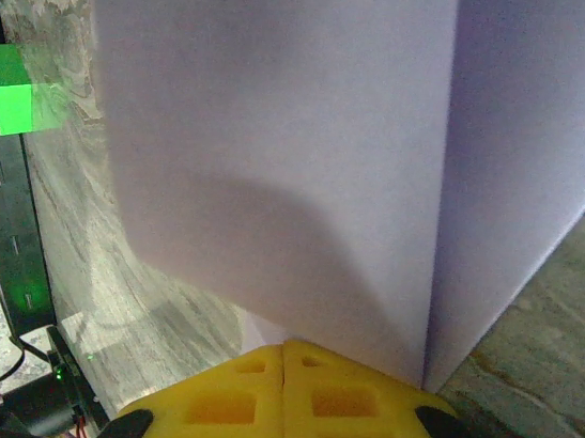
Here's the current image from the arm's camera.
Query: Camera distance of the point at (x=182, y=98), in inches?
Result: The camera is 4.0 inches from the point at (x=182, y=98).
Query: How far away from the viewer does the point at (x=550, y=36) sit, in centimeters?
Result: The depth is 4.2 centimeters.
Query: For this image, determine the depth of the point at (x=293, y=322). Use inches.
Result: I'd estimate 3.7 inches.
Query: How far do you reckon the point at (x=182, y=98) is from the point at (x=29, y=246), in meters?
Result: approx 0.351 meters
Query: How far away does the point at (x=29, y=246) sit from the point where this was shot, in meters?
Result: Around 0.375 meters.
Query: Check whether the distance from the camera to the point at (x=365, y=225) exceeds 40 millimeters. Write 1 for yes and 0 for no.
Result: 1
